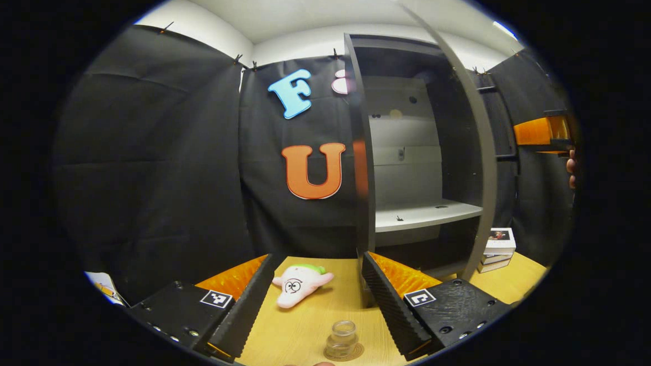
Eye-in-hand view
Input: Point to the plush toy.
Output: column 301, row 285
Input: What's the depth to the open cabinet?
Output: Around 40.8 cm.
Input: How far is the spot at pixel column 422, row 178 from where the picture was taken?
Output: Roughly 60.5 cm.
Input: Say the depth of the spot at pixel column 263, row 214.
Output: That's 85.9 cm.
